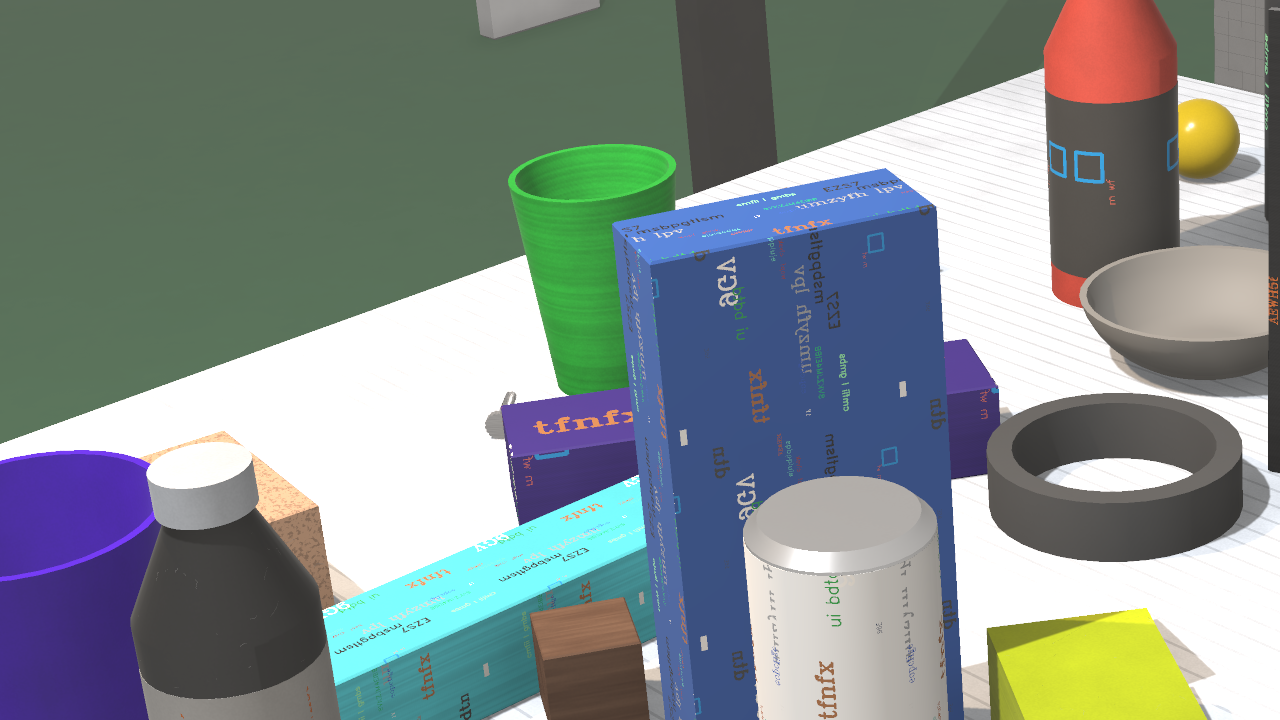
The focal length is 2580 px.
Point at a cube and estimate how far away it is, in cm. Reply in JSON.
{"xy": [590, 662], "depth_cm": 85.1}
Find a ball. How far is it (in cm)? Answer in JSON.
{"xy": [1206, 138], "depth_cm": 126.3}
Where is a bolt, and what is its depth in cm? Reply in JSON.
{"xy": [495, 418], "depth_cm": 108.2}
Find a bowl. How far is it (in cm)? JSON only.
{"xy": [1184, 309], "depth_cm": 112.0}
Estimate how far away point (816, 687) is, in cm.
69.6
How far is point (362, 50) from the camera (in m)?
3.87
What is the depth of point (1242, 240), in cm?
120.8
